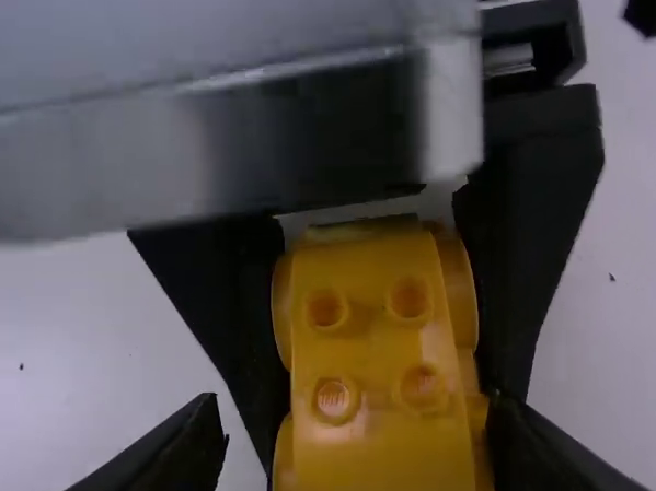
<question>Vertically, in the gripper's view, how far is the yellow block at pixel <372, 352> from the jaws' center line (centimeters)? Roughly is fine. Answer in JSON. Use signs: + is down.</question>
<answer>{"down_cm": -2}</answer>
